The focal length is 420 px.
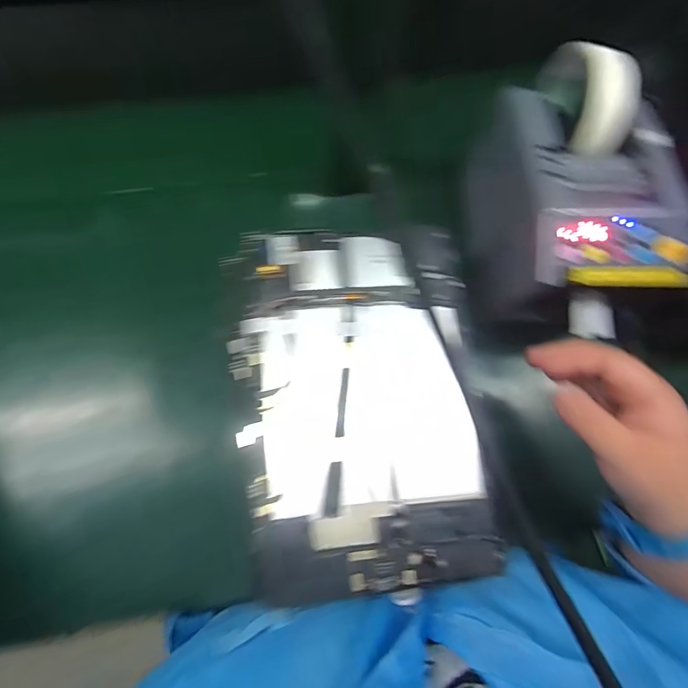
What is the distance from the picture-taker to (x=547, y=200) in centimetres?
28.1

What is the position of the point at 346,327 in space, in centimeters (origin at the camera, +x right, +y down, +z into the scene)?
(0.2, -1.1, 29.0)

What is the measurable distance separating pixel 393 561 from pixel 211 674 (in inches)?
4.37

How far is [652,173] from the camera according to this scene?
0.300 metres

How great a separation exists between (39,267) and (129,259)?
9.3cm

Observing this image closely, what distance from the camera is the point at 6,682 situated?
276mm

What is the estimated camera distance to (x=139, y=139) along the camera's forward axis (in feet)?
1.646

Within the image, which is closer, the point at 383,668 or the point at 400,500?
the point at 383,668

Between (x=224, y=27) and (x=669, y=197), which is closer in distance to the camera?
(x=669, y=197)

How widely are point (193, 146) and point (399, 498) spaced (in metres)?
0.494

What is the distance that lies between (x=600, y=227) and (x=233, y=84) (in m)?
0.487

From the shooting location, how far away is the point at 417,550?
0.818 ft

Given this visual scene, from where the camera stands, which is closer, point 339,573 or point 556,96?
point 339,573

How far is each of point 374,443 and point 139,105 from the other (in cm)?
49.9

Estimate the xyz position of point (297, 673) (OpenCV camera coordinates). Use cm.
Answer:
(-2.3, 16.5, 21.1)

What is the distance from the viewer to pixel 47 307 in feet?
1.483

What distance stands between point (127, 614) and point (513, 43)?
1281 millimetres

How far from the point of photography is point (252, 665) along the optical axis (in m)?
0.219

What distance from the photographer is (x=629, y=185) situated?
0.989 feet

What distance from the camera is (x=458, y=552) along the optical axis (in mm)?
249

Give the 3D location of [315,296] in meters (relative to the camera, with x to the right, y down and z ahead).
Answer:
(-0.020, -0.033, 0.293)

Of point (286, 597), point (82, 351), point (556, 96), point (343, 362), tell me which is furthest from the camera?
point (82, 351)

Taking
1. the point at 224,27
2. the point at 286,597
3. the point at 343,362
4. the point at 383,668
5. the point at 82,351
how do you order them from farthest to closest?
the point at 224,27 > the point at 82,351 > the point at 343,362 > the point at 286,597 > the point at 383,668
